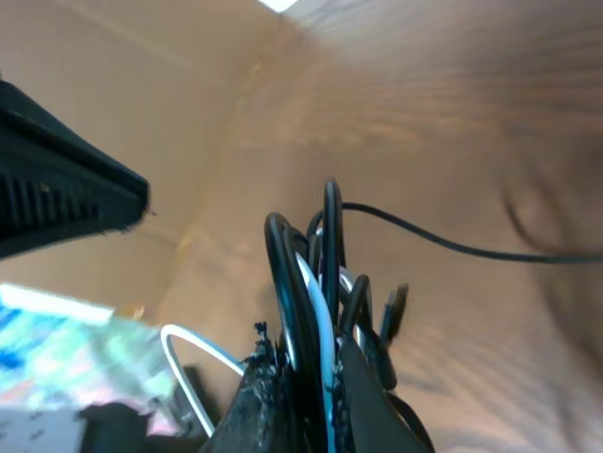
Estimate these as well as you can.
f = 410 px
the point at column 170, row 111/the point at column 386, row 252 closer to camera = the point at column 386, row 252
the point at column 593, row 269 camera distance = 21.2 centimeters
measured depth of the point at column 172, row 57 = 86.7 centimeters
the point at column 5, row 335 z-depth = 84.1 centimeters
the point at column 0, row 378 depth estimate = 85.3 centimeters
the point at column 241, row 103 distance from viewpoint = 94.6 centimeters
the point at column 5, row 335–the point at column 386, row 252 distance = 87.8 centimeters
